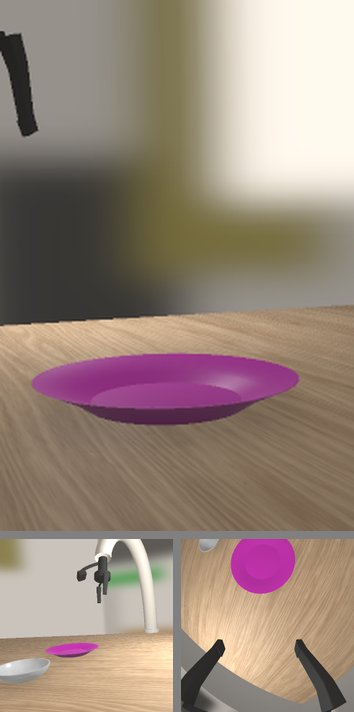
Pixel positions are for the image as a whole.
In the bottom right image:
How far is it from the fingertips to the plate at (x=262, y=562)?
25.6 centimetres.
